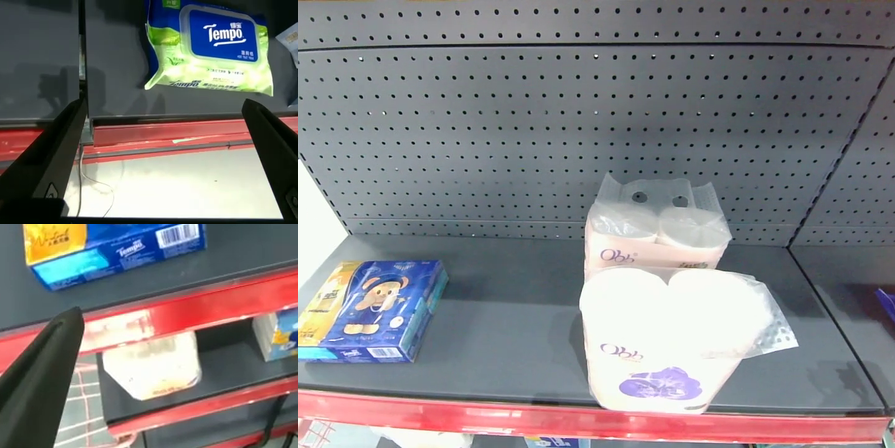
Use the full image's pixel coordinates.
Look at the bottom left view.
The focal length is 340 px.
Distance from the spot at pixel (208,273) to the spot at pixel (60,367)?
A. 6.0 inches B. 9.3 inches C. 14.5 inches
Answer: B
please estimate depth for the spot at pixel (109,416)
A. 28.3 inches B. 16.0 inches C. 9.0 inches
Answer: A
State how much farther from the camera the spot at pixel (149,415) is than the spot at pixel (270,245).
A. 9.2 inches B. 15.7 inches
Answer: B
How far does the spot at pixel (231,265) lie from the point of view of this shot?
A. 12.5 inches B. 1.8 inches C. 3.4 inches D. 6.6 inches
Answer: A
how far away is the spot at pixel (269,332) from the spot at pixel (270,245)
A. 21.7 inches B. 12.1 inches
Answer: B
Need depth of the spot at pixel (208,273) from the camera.
A. 23.8 inches B. 12.5 inches
Answer: B
Which has the larger depth value, the spot at pixel (60,367) or the spot at pixel (269,332)?
A. the spot at pixel (269,332) B. the spot at pixel (60,367)
Answer: A
